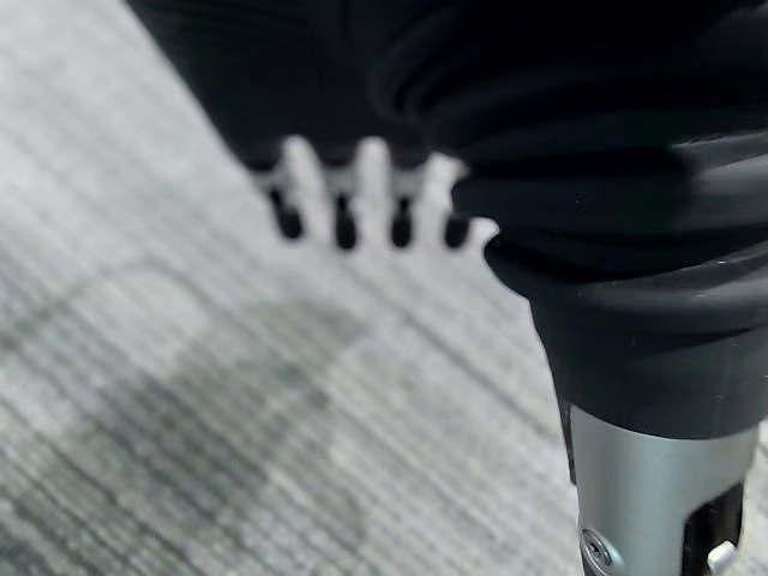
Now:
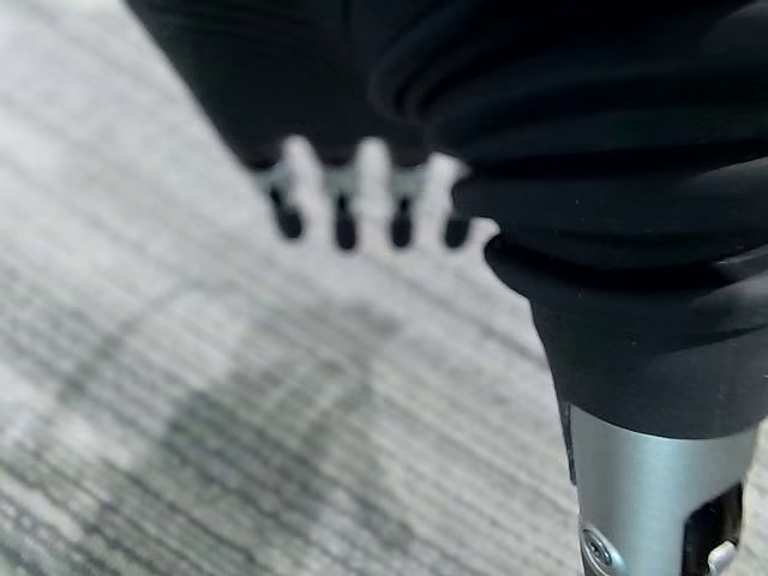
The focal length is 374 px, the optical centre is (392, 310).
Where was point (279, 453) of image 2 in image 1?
[217, 448]
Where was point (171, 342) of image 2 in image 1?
[125, 320]
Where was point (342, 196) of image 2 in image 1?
on the gripper
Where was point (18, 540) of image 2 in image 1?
out of view
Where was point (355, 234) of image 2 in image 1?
on the gripper
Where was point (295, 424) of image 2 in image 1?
[240, 421]
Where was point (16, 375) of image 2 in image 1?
out of view
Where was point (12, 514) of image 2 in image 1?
out of view
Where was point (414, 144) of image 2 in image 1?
on the gripper
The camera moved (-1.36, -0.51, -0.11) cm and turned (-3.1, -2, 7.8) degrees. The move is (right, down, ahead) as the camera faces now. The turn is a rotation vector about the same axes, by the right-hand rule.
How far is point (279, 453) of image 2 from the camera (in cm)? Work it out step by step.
Same point in image 1: (217, 448)
Lens distortion: small
Corrected for the turn = (217, 448) rotated by (3.1, 2, -7.8) degrees = (254, 444)
Disparity in x = 254 - 279 = -25 px
Pixels from centre = 254 - 392 = -138 px
Depth = (focal length × move right - pixels from centre × move ahead) / disparity = (374 × (-1.36) - (-138) × (-0.11)) / (-25) = (-508.64 - 15.18) / (-25) = -523.82 / (-25) = 21.0 cm
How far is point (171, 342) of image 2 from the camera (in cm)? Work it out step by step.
Same point in image 1: (125, 320)
Lens distortion: small
Corrected for the turn = (125, 320) rotated by (3.1, 2, -7.8) degrees = (147, 334)
Disparity in x = 147 - 171 = -24 px
Pixels from centre = 147 - 392 = -245 px
Depth = (focal length × move right - pixels from centre × move ahead) / disparity = (374 × (-1.36) - (-245) × (-0.11)) / (-24) = (-508.64 - 26.95) / (-24) = -535.59 / (-24) = 22.3 cm
